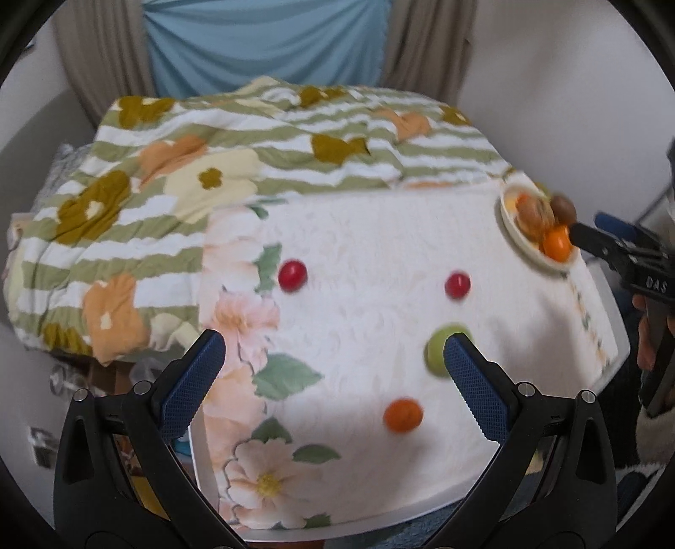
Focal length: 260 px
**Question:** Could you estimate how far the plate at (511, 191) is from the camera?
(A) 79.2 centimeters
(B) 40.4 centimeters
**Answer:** B

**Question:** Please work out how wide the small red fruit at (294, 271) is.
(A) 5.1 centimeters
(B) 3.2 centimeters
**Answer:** B

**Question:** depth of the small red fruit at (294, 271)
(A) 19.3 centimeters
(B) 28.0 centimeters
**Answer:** B

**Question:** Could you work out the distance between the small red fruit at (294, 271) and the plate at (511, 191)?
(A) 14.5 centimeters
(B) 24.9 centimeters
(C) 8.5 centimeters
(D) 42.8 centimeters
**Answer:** D

